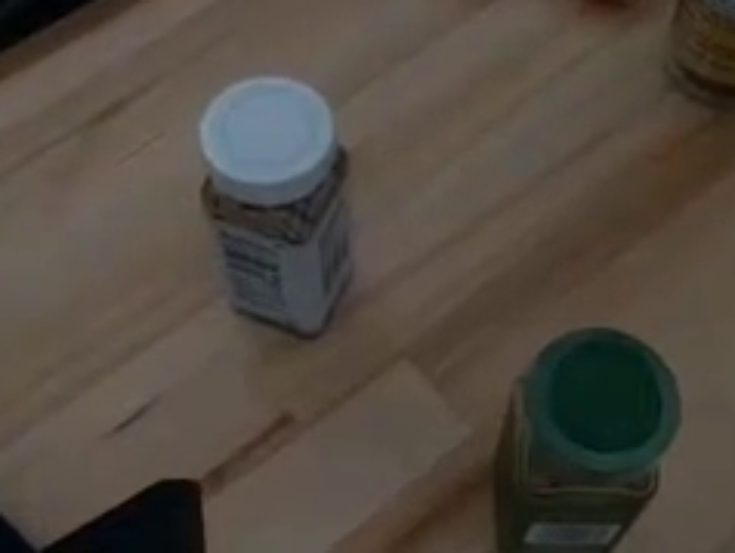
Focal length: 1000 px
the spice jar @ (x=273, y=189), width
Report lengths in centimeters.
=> My estimate is 4.9 centimeters.
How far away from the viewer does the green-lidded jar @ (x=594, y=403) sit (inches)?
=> Roughly 11.3 inches from the viewpoint.
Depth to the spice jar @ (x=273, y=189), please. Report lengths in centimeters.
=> Around 32.5 centimeters.
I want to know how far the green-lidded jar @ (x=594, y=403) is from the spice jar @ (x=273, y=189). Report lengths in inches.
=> Approximately 4.9 inches.
